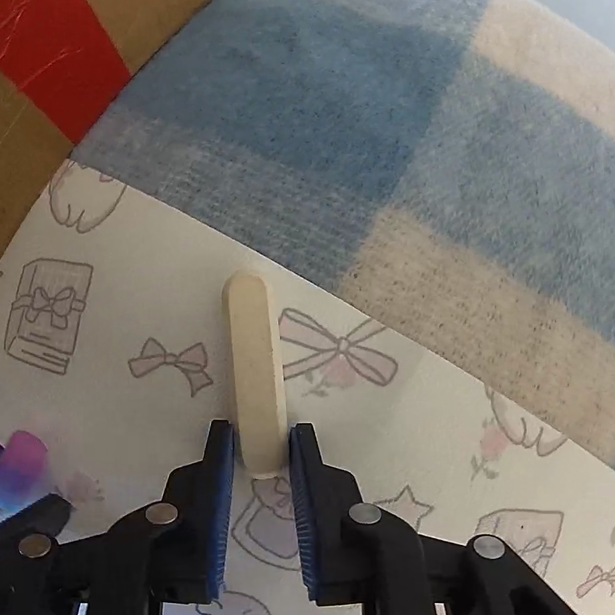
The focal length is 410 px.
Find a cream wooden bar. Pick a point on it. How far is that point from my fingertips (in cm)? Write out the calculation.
Where the fingertips would meet: pixel (259, 445), depth: about 12.9 cm
Cream wooden bar: pixel (251, 370), depth: about 12.5 cm
Ahead = object depth - fingertip depth = 12.5 - 12.9 = -0.4 cm
Right of the fingertips: about -0.3 cm
Down from the fingertips: about -2.5 cm
Straight-line distance = sqrt(ahead^2 + right^2 + down^2) = sqrt((-0.4)^2 + (-0.3)^2 + (-2.5)^2) = 2.5 cm
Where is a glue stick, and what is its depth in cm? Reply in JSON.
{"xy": [14, 477], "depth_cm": 12.5}
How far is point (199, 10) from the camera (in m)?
0.162
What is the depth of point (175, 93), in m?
0.152
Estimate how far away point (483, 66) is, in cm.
13.5
